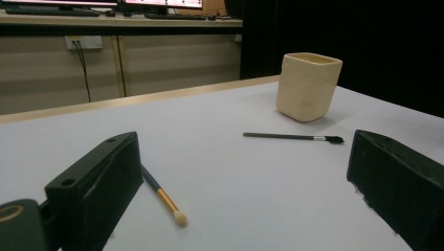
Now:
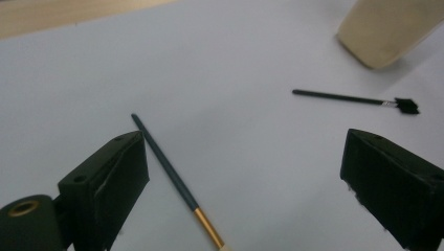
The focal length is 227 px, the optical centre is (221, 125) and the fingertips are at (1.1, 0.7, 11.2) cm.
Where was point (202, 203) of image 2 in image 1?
[165, 187]
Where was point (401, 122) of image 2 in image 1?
[331, 148]
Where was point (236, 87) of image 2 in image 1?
[200, 134]
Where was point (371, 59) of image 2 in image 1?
[299, 114]
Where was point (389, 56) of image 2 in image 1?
[308, 110]
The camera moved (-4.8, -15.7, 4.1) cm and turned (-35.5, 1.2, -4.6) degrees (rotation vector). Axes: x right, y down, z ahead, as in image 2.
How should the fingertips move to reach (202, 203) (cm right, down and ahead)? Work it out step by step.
In image 1: (165, 187)
Lens distortion: small
With the camera's turn undone = (165, 187) rotated by (35.5, -1.2, 4.6) degrees = (159, 36)
Parallax in y = 36 − 203 = -167 px
Pixels from centre = 36 − 125 = -89 px
Depth = (focal length × move down − pixels from centre × move ahead) / parallax = (227 × (-15.7) − (-89) × 4.1) / (-167) = (-3563.9 − (-364.9)) / (-167) = -3199 / (-167) = 19.2 cm
Right of the camera = (x − centre x) × depth / focal length = (202 − 221) × 19.2 / 227 = -1.6 cm
Down from the camera = (y − centre y) × depth / focal length = (203 − 125) × 19.2 / 227 = 6.6 cm
From the fingertips = (right, down, depth) − fingertips = (-1.6, 6.6, 19.2) − (1.1, 0.7, 11.2) = (-2.7, 5.9, 8.0) cm
If I closed now, would that point be between the fingertips? no
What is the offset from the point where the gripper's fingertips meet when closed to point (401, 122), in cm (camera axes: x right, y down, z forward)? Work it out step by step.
In image 1: (331, 148)
Lens distortion: small
With the camera's turn undone = (331, 148) rotated by (35.5, -1.2, 4.6) degrees = (343, 7)
Parallax in y = 7 − 122 = -115 px
Pixels from centre = 7 − 125 = -118 px
Depth = (focal length × move down − pixels from centre × move ahead) / parallax = (227 × (-15.7) − (-118) × 4.1) / (-115) = (-3563.9 − (-483.8)) / (-115) = -3080.1 / (-115) = 26.8 cm
Right of the camera ≈ 21.5 cm
Down from the camera ≈ -0.3 cm
From the fingertips = (right, down, depth) − fingertips = (21.5, -0.3, 26.8) − (1.1, 0.7, 11.2) = (20.4, -1.0, 15.6) cm
If I closed now, would that point be between the fingertips? no
